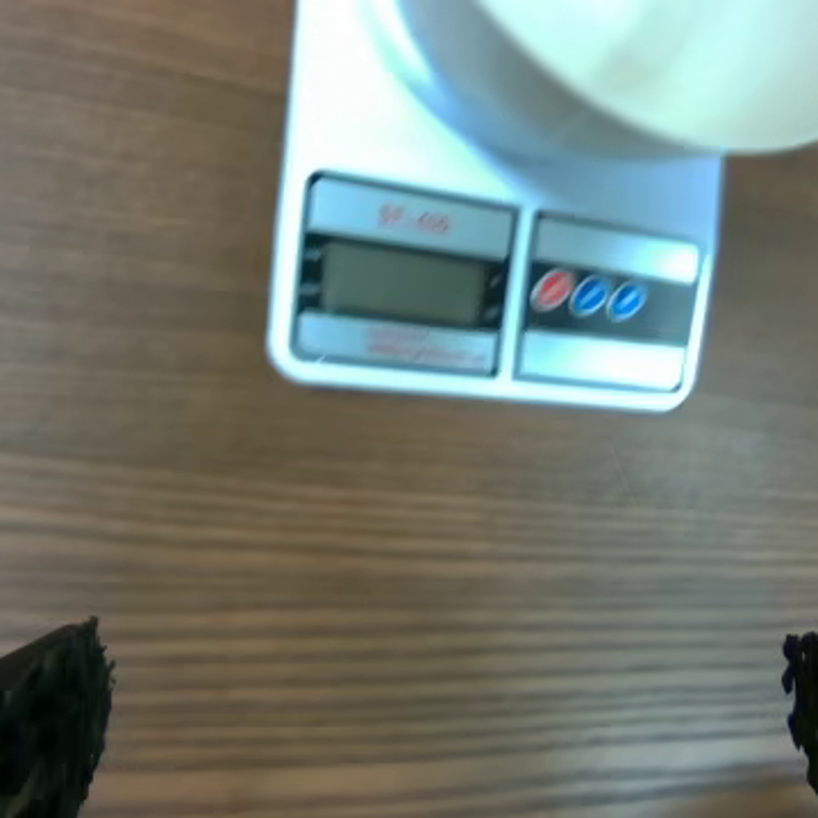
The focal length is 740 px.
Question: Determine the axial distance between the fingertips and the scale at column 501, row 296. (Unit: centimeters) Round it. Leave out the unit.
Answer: 16

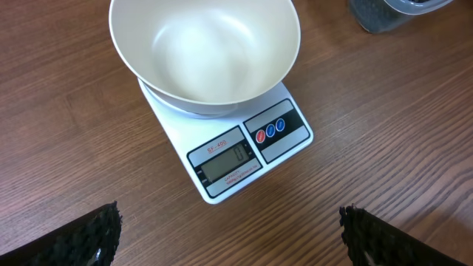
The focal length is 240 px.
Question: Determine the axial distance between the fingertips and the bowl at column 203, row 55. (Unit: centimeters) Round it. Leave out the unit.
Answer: 21

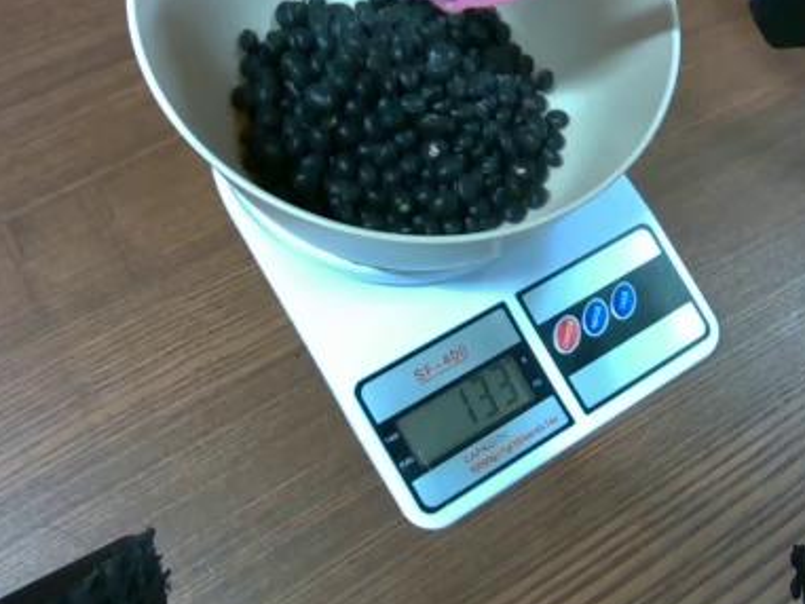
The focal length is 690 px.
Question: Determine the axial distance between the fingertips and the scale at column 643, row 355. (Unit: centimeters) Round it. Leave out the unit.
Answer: 18

